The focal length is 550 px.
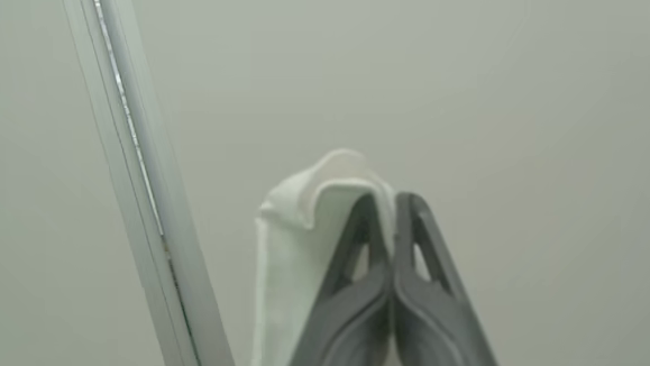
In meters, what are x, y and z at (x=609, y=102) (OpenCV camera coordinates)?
(0.502, -0.143, 0.906)

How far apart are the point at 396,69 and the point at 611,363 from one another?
56.7cm

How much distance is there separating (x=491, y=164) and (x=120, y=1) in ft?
1.777

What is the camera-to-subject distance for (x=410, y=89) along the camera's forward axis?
79.1cm

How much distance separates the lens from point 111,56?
2.246ft

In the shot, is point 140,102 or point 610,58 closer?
point 140,102

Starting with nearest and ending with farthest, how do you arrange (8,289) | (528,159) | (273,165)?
1. (8,289)
2. (273,165)
3. (528,159)

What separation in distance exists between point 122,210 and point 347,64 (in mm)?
341

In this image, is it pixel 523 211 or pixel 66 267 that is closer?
pixel 66 267

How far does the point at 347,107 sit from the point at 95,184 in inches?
12.58

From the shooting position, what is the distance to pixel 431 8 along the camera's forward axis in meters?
0.827

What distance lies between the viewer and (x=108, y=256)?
2.087ft

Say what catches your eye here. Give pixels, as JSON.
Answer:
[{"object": "white cloth", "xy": [300, 232]}]

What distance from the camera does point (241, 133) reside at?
705mm

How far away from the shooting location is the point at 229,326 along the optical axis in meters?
0.660

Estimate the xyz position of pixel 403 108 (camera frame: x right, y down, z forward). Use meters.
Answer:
(0.116, -0.109, 0.780)

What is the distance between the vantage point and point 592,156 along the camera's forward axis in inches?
34.28

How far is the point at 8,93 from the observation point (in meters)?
0.636
